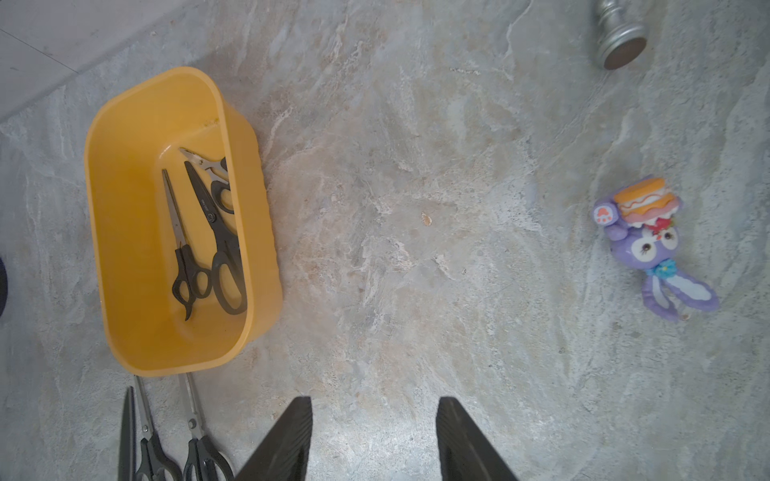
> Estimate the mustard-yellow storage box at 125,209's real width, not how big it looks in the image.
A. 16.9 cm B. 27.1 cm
A.
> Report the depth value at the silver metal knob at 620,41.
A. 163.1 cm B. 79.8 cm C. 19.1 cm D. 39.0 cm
C.
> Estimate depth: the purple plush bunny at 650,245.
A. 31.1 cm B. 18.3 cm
B.
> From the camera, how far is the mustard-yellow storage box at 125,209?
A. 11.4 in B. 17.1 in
A.
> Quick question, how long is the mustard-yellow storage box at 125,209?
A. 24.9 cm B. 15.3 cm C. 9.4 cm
A.
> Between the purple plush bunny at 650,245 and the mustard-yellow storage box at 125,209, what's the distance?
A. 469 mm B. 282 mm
A.
